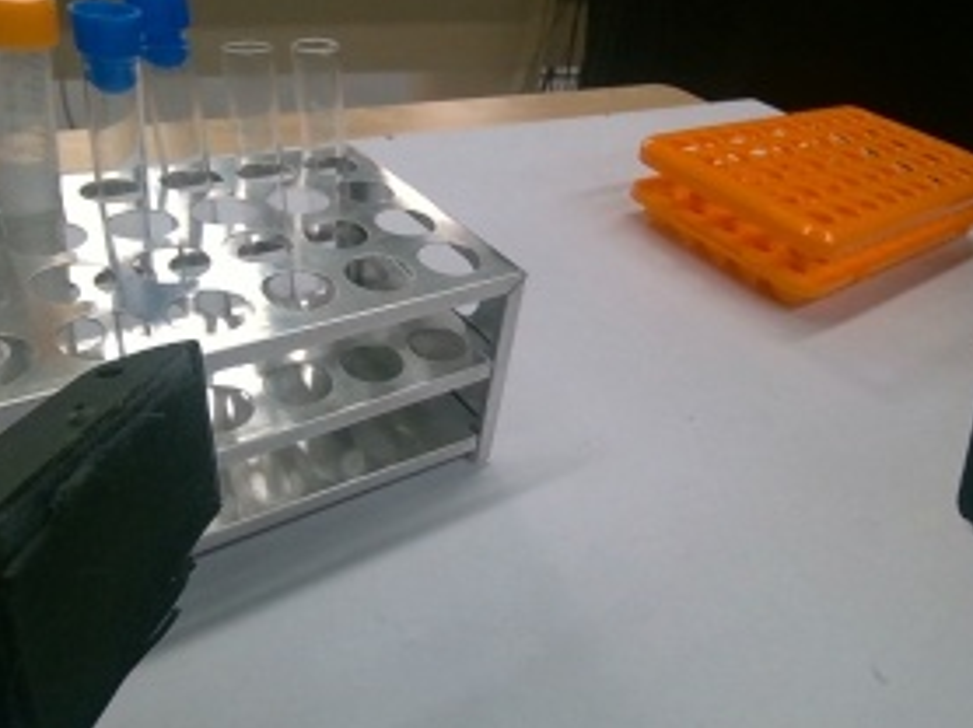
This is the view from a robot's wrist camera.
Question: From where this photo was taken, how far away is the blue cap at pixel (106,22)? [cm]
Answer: Maybe 18.6 cm.

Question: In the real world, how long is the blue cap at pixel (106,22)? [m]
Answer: I'd guess 0.021 m.

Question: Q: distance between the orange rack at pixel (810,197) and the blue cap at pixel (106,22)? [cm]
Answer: About 32.9 cm apart.

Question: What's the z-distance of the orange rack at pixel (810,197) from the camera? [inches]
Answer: It's 15.5 in away.

